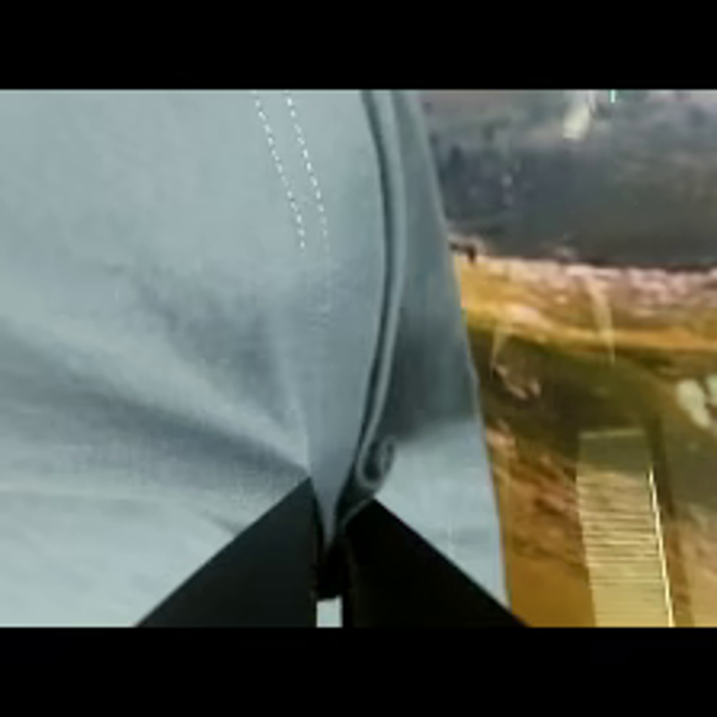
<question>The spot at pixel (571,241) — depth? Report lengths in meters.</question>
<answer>0.175 m</answer>
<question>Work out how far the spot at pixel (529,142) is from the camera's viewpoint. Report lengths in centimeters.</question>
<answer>16.4 cm</answer>
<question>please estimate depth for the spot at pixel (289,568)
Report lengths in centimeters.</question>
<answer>13.6 cm</answer>
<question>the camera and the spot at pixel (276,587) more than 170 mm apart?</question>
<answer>no</answer>
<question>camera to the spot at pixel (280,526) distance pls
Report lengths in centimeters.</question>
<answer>15.5 cm</answer>
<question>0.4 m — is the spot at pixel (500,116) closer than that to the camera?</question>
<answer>yes</answer>
